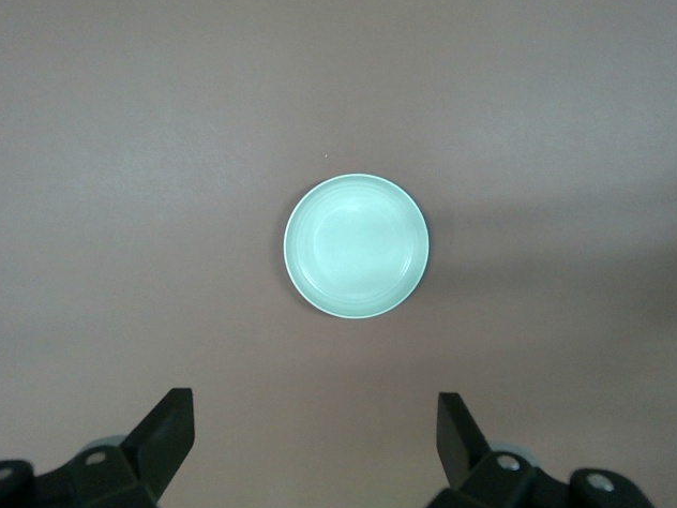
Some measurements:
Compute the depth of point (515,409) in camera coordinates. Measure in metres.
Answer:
Maybe 0.565 meters.
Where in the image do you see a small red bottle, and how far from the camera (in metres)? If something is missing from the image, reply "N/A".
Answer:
N/A
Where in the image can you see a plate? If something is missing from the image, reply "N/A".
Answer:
(358,245)
